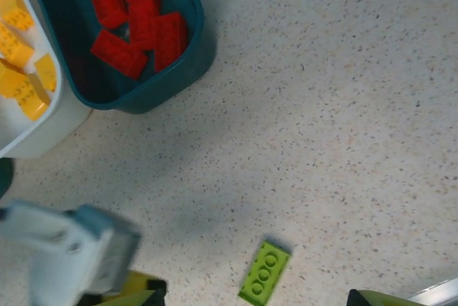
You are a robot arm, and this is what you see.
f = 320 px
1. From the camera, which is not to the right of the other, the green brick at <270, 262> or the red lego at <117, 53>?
The red lego
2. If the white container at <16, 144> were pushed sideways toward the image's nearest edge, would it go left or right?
Left
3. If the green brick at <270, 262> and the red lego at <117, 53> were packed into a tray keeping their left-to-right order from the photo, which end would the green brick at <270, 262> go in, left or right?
Right
